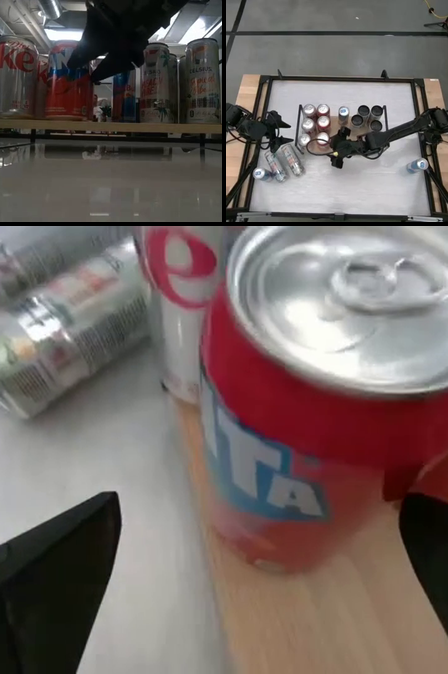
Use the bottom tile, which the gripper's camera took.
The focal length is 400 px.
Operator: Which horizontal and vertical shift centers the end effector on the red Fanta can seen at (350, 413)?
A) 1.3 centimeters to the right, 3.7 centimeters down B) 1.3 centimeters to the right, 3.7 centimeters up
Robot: B) 1.3 centimeters to the right, 3.7 centimeters up
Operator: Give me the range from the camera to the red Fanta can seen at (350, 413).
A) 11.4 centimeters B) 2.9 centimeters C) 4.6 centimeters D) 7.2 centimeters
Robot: D) 7.2 centimeters
